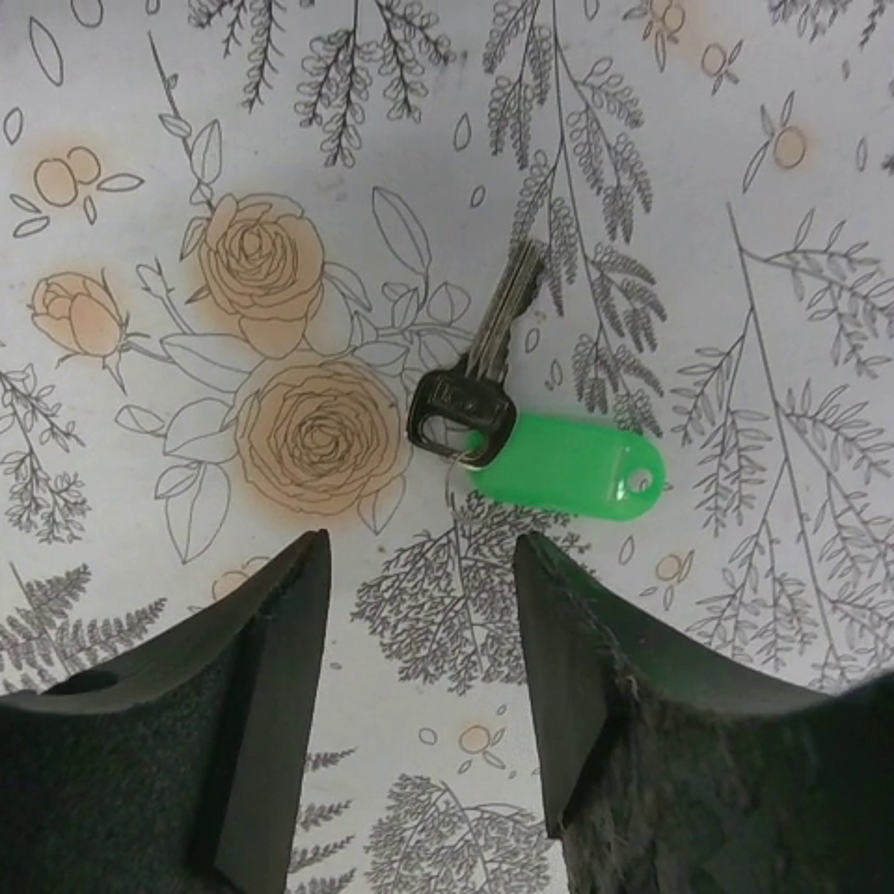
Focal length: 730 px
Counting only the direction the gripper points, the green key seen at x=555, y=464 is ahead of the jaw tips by 2.9cm.
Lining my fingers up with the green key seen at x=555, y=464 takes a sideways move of 3.1cm right.
